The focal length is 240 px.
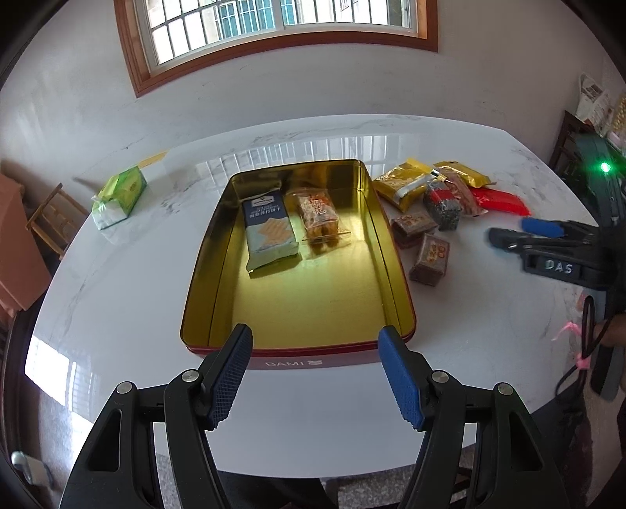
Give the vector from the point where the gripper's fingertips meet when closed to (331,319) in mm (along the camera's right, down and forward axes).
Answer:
(16, 14, 82)

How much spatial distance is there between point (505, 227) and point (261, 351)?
13.64 inches

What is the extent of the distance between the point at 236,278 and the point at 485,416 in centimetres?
24.4

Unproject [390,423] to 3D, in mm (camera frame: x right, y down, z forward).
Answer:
(59, 122, 149)

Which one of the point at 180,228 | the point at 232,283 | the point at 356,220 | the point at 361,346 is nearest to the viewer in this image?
the point at 361,346

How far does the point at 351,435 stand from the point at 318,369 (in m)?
0.062

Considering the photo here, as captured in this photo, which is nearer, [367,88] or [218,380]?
[218,380]

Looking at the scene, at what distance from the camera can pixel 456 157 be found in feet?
1.261

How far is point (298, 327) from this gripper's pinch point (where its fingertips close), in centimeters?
8.3

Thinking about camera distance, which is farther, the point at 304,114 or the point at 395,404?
the point at 304,114

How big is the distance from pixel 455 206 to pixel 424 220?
0.152ft

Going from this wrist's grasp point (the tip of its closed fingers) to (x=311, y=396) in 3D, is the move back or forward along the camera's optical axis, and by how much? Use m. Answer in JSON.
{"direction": "forward", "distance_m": 0.039}

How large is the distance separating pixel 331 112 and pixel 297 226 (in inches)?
40.28

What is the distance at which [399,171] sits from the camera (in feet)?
1.027

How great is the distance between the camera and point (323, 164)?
291 mm

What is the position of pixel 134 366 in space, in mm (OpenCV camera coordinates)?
(-194, 110, 189)

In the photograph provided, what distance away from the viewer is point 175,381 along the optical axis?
0.066 meters

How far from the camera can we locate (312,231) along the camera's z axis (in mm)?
256

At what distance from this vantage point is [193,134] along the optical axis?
0.991 m

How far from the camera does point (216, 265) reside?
0.777 ft

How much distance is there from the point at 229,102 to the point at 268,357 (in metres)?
1.186

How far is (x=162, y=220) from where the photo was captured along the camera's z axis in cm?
34.1

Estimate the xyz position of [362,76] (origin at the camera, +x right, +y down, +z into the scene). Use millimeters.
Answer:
(232, -899, 876)

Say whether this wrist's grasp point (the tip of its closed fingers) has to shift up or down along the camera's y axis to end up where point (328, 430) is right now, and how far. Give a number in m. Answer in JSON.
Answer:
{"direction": "down", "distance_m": 0.091}

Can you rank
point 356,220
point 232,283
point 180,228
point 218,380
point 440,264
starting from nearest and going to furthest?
point 218,380, point 440,264, point 232,283, point 356,220, point 180,228

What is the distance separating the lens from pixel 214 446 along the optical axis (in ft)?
0.472

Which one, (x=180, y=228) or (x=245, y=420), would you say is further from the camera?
(x=180, y=228)
